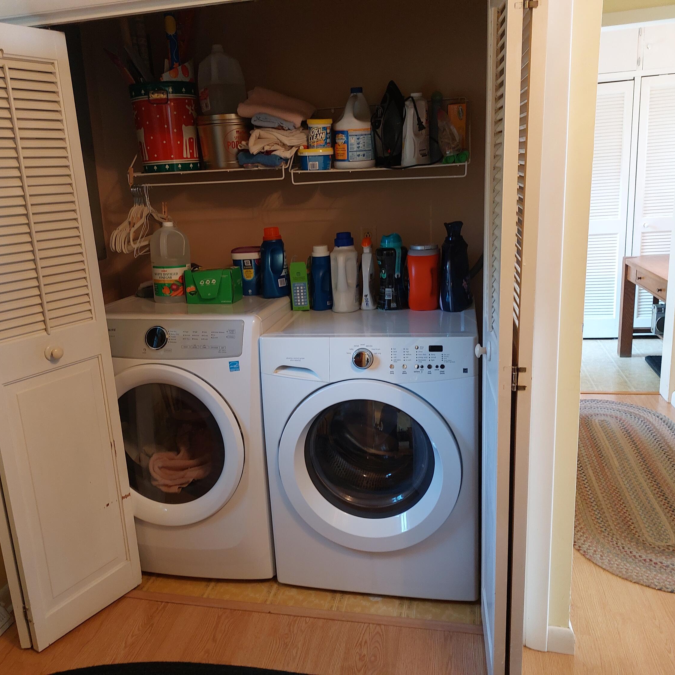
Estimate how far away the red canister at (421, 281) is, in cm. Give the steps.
Edges: (423, 245), (423, 310)
True size ≈ 24.0 cm
Size in the image = 310 - 245 = 65 px
Focal length ≈ 620 px
Distance from the camera = focal length * true size / size in the image = 620 * 24.0 / 65 = 228.9 cm
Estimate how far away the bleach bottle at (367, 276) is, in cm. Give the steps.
Edges: (369, 234), (368, 309)
True size ≈ 28.2 cm
Size in the image = sqrt((369 - 368)^2 + (309 - 234)^2) = 75 px
Distance from the camera = focal length * true size / size in the image = 620 * 28.2 / 75 = 233.1 cm
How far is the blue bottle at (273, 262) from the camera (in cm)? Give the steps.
Edges: (271, 227), (276, 297)
True size ≈ 27.4 cm
Size in the image = sqrt((276 - 271)^2 + (297 - 227)^2) = 70 px
Distance from the camera = focal length * true size / size in the image = 620 * 27.4 / 70 = 242.7 cm
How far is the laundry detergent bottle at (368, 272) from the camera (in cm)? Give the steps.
Edges: (369, 234), (368, 309)
True size ≈ 28.2 cm
Size in the image = sqrt((369 - 368)^2 + (309 - 234)^2) = 75 px
Distance from the camera = focal length * true size / size in the image = 620 * 28.2 / 75 = 233.1 cm
